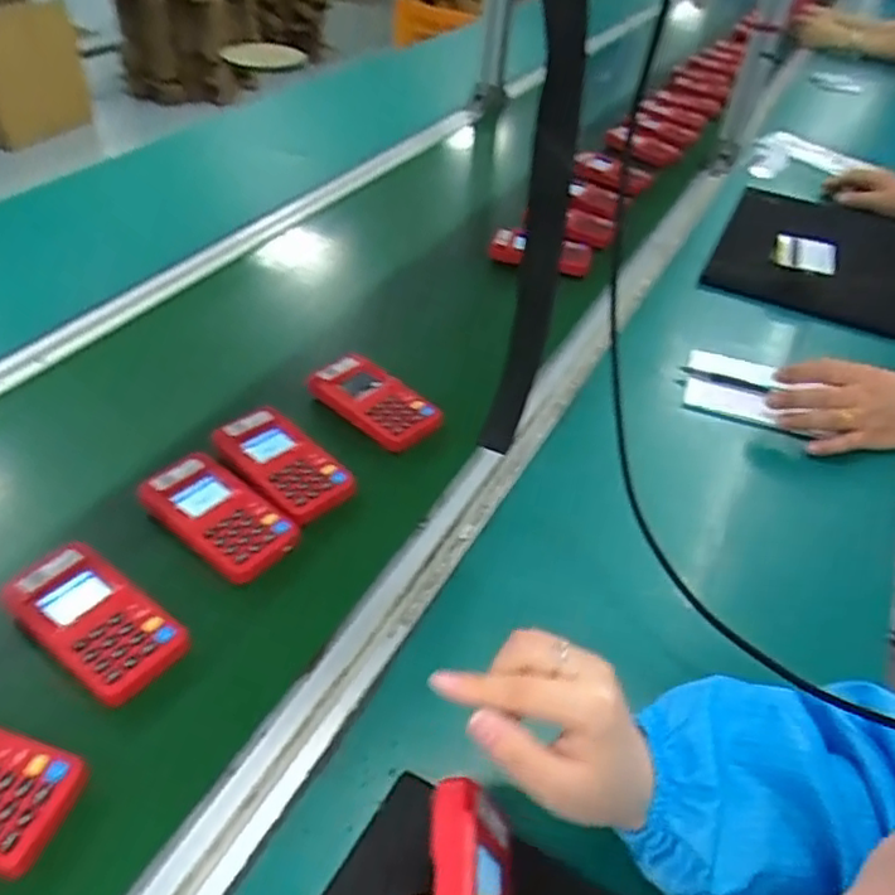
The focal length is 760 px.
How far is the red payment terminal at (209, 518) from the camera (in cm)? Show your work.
Opposite edges: (161, 470), (274, 564)
Physical size ≈ 11.3 cm
Size in pixels = √((274 − 161)² + (564 − 470)²) = 147 px
Depth = focal length × physical size / size in pixels = 760 × 11.3 / 147 = 58.4 cm
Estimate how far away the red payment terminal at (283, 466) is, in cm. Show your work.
Opposite edges: (232, 420), (337, 506)
Physical size ≈ 11.3 cm
Size in pixels = √((337 − 232)² + (506 − 420)²) = 136 px
Depth = focal length × physical size / size in pixels = 760 × 11.3 / 136 = 63.1 cm
